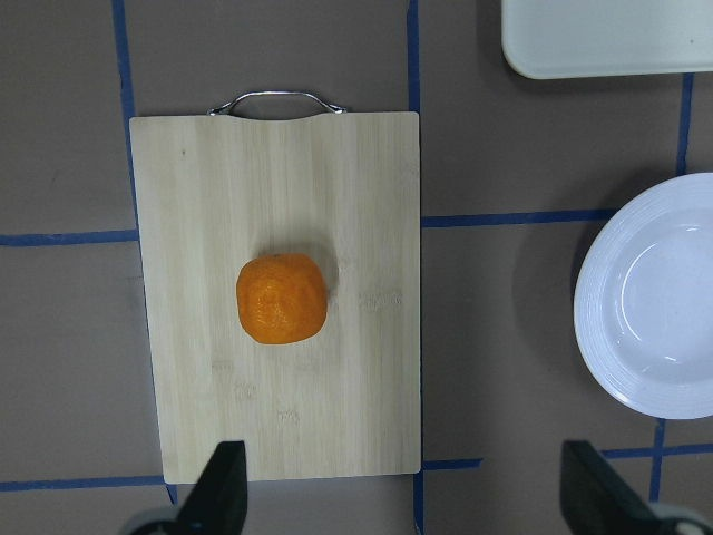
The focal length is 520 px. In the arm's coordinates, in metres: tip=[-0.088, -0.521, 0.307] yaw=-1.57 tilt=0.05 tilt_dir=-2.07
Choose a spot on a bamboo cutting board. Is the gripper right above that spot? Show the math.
Bamboo cutting board: pixel (234, 190)
Going straight down, the gripper lands at: (360, 288)
Error right in the picture ≈ -0.105 m
Error up in the picture ≈ 0.088 m
Picture right, in the arm's axes = (cos(yaw), sin(yaw)) = (cos(-1.57), sin(-1.57)) = (0.001, -1.000)
Picture up, in the arm's axes = (-sin(yaw), cos(yaw)) = (1.000, 0.001)
Move = error right * picture right + error up * picture up = -0.105 * (0.001, -1.000) + 0.088 * (1.000, 0.001) = (0.088, 0.105) m
Target = tip + move = (-0.088, -0.521) + (0.088, 0.105) = (0.000, -0.416) m
Distance to move = sqrt(0.088^2 + 0.105^2) = 0.137 m
Lined up (within 0.02 m)? 0.137 >= 0.02, so no
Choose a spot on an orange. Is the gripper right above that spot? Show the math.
Orange: pixel (281, 289)
Going straight down, the gripper lands at: (360, 288)
Error right in the picture ≈ -0.062 m
Error up in the picture ≈ 0.013 m
Picture right, in the arm's axes = (cos(yaw), sin(yaw)) = (cos(-1.57), sin(-1.57)) = (0.001, -1.000)
Picture up, in the arm's axes = (-sin(yaw), cos(yaw)) = (1.000, 0.001)
Move = error right * picture right + error up * picture up = -0.062 * (0.001, -1.000) + 0.013 * (1.000, 0.001) = (0.013, 0.062) m
Target = tip + move = (-0.088, -0.521) + (0.013, 0.062) = (-0.075, -0.459) m
Distance to move = sqrt(0.013^2 + 0.062^2) = 0.063 m
Lined up (within 0.02 m)? 0.063 >= 0.02, so no
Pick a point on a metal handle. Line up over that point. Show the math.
Metal handle: pixel (224, 110)
Going straight down, the gripper lands at: (360, 288)
Error right in the picture ≈ -0.112 m
Error up in the picture ≈ 0.154 m
Picture right, in the arm's axes = (cos(yaw), sin(yaw)) = (cos(-1.57), sin(-1.57)) = (0.001, -1.000)
Picture up, in the arm's axes = (-sin(yaw), cos(yaw)) = (1.000, 0.001)
Move = error right * picture right + error up * picture up = -0.112 * (0.001, -1.000) + 0.154 * (1.000, 0.001) = (0.154, 0.112) m
Target = tip + move = (-0.088, -0.521) + (0.154, 0.112) = (0.066, -0.409) m
Distance to move = sqrt(0.154^2 + 0.112^2) = 0.190 m
Lined up to begin with (within 0.02 m)? 0.190 >= 0.02, so no
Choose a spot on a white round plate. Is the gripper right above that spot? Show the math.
White round plate: pixel (644, 283)
Going straight down, the gripper lands at: (360, 288)
Error right in the picture ≈ 0.261 m
Error up in the picture ≈ -0.003 m
Picture right, in the arm's axes = (cos(yaw), sin(yaw)) = (cos(-1.57), sin(-1.57)) = (0.001, -1.000)
Picture up, in the arm's axes = (-sin(yaw), cos(yaw)) = (1.000, 0.001)
Move = error right * picture right + error up * picture up = 0.261 * (0.001, -1.000) + (-0.003) * (1.000, 0.001) = (-0.003, -0.261) m
Target = tip + move = (-0.088, -0.521) + (-0.003, -0.261) = (-0.091, -0.782) m
Distance to move = sqrt((-0.003)^2 + (-0.261)^2) = 0.261 m
Lined up (within 0.02 m)? 0.261 >= 0.02, so no
